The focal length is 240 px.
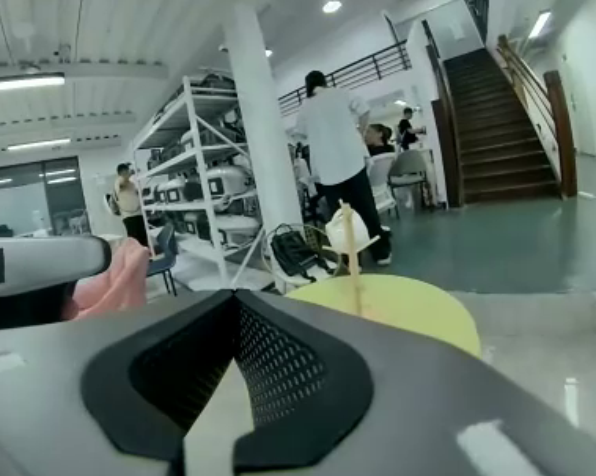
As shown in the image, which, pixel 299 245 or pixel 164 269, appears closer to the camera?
pixel 299 245

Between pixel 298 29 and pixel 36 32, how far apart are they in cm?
704.3

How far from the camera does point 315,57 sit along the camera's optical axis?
6021mm

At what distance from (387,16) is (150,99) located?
20.720 ft

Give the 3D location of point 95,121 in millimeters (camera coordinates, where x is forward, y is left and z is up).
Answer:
(2900, 3628, 1961)

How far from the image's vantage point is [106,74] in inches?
65.44

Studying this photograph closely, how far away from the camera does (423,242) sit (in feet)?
6.96

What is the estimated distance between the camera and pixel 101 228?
4.30m

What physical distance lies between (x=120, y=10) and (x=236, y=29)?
1.09 metres

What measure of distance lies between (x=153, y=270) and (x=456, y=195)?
11.104 feet

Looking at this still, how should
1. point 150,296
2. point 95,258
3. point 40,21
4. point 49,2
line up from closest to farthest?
point 95,258
point 49,2
point 40,21
point 150,296

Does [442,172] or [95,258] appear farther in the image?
[442,172]

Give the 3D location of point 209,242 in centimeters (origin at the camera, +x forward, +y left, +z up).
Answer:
(205.7, 78.0, -6.4)

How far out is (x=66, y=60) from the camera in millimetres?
1244

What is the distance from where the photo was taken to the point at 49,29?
2.494 ft

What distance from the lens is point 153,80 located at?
2175mm

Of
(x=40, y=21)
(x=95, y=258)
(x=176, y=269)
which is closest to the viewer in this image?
(x=95, y=258)

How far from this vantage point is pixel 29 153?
9.310 ft

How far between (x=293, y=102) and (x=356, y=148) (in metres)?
6.70

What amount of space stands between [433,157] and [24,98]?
5.47 metres

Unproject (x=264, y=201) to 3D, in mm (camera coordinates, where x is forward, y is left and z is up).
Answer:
(1836, 253, 278)

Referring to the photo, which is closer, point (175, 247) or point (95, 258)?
point (95, 258)

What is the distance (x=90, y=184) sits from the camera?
12.861 ft
